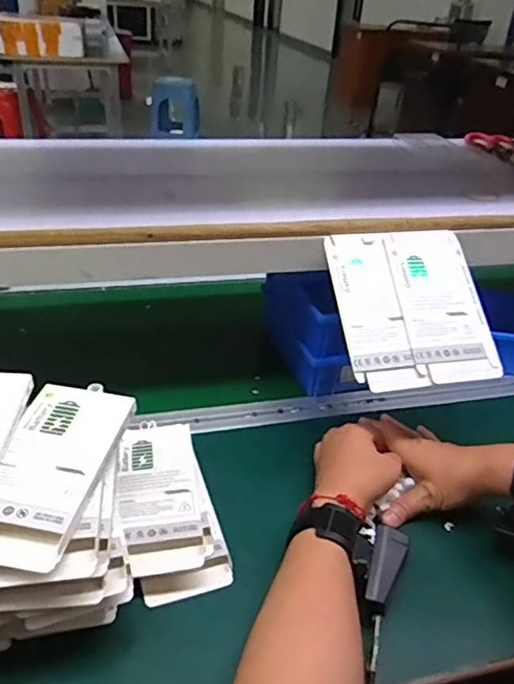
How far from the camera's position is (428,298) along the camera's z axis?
580 mm

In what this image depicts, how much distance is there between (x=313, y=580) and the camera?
433mm

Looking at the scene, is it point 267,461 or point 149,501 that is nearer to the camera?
point 149,501

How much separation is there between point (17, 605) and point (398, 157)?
71.0cm

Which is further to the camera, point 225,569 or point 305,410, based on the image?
point 305,410

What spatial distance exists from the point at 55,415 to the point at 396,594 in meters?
0.340

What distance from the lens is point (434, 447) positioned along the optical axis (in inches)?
22.64

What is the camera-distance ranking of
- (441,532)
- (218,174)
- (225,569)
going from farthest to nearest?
(218,174), (441,532), (225,569)

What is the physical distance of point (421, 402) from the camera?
0.736 meters

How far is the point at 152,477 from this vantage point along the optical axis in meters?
0.524

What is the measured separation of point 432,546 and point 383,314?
22.4 cm

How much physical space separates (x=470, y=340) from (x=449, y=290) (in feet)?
0.193

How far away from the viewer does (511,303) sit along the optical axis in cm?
81.5

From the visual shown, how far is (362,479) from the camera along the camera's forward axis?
1.707ft

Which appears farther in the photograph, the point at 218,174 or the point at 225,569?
the point at 218,174

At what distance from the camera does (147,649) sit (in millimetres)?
454

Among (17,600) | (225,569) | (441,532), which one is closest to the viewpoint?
(17,600)

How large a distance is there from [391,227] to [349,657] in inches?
15.91

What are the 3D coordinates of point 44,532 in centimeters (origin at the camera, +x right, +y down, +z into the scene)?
(-13.5, 12.2, 36.7)

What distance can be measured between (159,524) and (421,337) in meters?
0.297

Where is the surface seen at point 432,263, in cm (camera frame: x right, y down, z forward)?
(18.1, -8.1, 59.8)

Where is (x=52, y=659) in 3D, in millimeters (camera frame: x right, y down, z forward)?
(-155, 241, 437)

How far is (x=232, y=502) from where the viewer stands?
0.537 m
